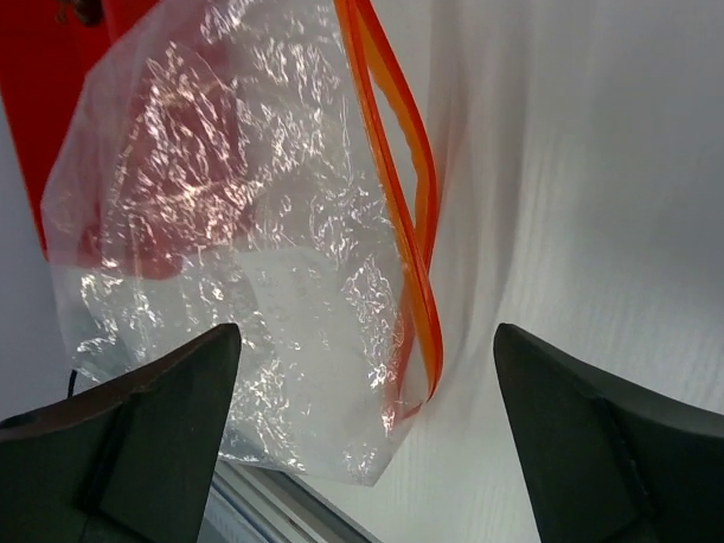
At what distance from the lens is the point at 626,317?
0.177m

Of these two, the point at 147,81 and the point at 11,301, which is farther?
the point at 11,301

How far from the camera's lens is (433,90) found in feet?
0.693

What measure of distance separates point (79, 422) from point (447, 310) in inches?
7.34

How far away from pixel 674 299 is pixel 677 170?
0.046 meters

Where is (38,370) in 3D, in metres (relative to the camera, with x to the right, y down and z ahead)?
(-0.543, 0.166, 0.781)

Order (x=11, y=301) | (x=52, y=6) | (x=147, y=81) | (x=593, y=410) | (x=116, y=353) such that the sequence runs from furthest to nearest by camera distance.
(x=11, y=301) → (x=52, y=6) → (x=116, y=353) → (x=147, y=81) → (x=593, y=410)

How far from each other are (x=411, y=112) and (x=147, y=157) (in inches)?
6.69

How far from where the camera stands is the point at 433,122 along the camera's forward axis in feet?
0.707

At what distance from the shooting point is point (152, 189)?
28.3cm

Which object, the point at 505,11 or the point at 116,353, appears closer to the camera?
the point at 505,11

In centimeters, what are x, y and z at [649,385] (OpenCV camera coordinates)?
(11.3, 4.5, 17.7)

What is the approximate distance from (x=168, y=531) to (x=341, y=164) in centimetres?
18.9

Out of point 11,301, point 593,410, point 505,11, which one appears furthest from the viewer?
point 11,301

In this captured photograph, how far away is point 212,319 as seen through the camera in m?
0.298

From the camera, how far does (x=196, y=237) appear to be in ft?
0.952

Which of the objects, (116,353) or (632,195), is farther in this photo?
(116,353)

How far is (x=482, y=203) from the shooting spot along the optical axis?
0.682 feet

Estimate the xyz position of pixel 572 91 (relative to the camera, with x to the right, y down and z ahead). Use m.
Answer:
(0.079, -0.067, 0.171)

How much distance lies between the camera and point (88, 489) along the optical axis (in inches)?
2.80

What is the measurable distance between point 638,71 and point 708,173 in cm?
4.2

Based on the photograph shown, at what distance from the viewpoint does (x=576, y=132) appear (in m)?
0.174

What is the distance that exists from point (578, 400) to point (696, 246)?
10.4 cm
